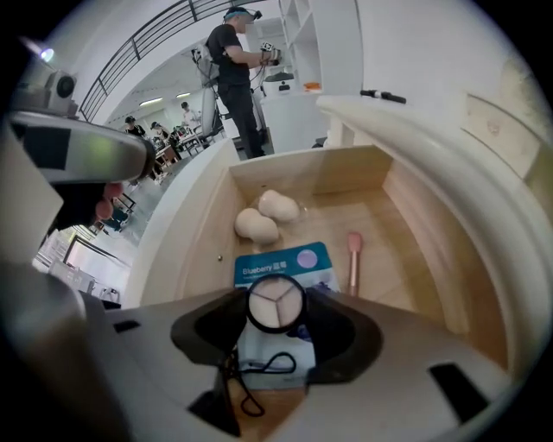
Operator: Judging by depth only, is the pink brush at x=353, y=259 nearer to the viewer than the round compact at x=276, y=304? Answer yes or no.
Robot: no
Operator: Tell me whether the spot at x=175, y=197 is closer to the camera than the spot at x=302, y=123. Answer yes or no.
Robot: yes
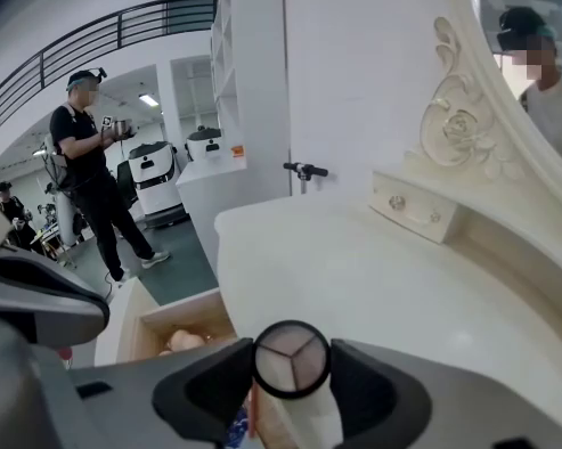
Operator: Judging by depth only, is the spot at x=320, y=221 nearer to the viewer than the compact at x=292, y=358? Answer yes or no.
Robot: no
Operator: Tell me whether the thin red stick at x=252, y=409 is closer to the camera than the spot at x=247, y=154. Answer yes or no.
Robot: yes
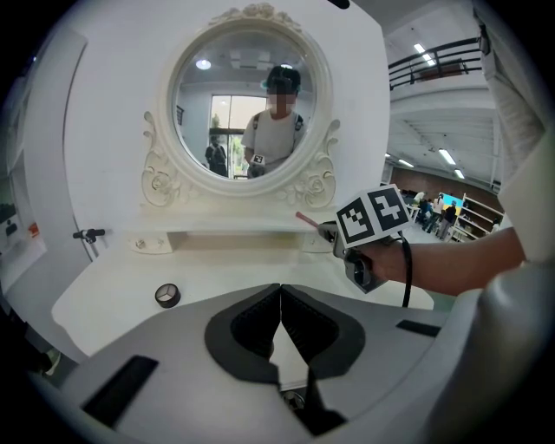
Operator: Judging by depth only, is the spot at x=366, y=133 nearer to the viewer than the spot at x=394, y=264? Answer yes or no.
Robot: no
Operator: Tell me whether the spot at x=276, y=150 is closer to the camera than the spot at x=242, y=224. Answer yes or no.
Robot: no
